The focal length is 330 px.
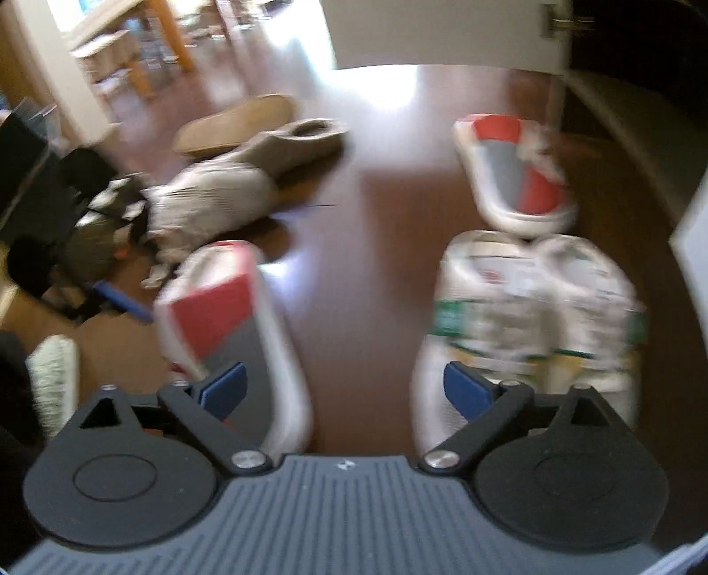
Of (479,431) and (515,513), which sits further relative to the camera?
(479,431)

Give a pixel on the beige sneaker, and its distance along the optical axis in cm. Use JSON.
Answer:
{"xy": [213, 208], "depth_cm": 39.8}

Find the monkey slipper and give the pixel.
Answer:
[235,319]

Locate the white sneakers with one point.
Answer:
(531, 310)

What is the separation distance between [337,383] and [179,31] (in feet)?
6.217

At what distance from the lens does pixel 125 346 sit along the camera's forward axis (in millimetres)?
378

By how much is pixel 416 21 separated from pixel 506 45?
0.496 feet

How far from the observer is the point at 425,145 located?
1.672ft

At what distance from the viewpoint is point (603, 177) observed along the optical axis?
410 mm

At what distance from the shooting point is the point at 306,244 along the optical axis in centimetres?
42.0

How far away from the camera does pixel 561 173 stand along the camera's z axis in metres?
0.427

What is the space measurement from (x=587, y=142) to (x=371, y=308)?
54.1cm

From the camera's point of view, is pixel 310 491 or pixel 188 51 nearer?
pixel 310 491

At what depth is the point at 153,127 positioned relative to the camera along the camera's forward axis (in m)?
0.871

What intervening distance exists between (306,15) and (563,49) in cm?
216.9

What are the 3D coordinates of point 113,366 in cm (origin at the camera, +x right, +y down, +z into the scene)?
(-33.2, 11.5, 36.2)

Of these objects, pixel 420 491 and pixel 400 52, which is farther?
pixel 400 52

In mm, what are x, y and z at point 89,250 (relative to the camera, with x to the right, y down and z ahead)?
(-450, -59, 432)

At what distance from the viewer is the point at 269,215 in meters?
0.468

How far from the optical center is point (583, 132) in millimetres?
469
